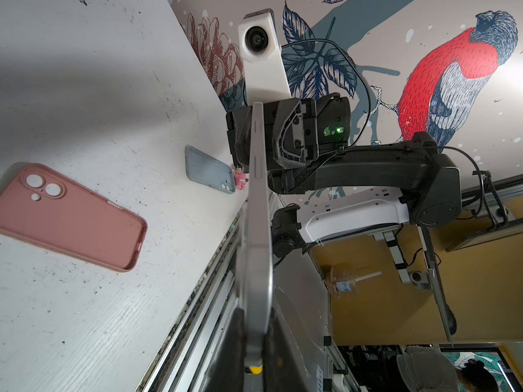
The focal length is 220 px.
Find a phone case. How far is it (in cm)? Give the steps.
Pixel: (48, 211)
Opposite edges: (56, 251), (79, 184)
Size in the image = √((79 − 56)² + (251 − 184)²) = 71 px
Actual size ≈ 7.7 cm
Depth = focal length × actual size / size in the image = 220 × 7.7 / 71 = 23.9 cm
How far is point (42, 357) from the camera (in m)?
0.206
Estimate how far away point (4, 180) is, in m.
0.221
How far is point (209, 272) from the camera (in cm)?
41.7
